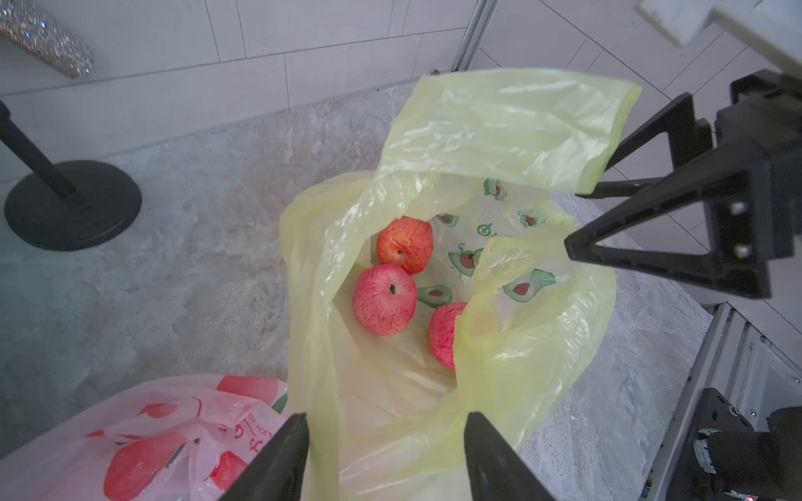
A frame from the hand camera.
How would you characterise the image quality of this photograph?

Slightly hazy, with low contrast

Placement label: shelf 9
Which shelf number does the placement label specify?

The placement label specifies shelf 9.

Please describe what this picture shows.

Three round, reddish fruit-like objects lie inside a pale yellow, avocado-patterned bag on a grey marbled surface, with a pink patterned bag nearby and black robotic parts around the edges.

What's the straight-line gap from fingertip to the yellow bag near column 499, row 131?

119 mm.

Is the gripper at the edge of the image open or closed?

Open

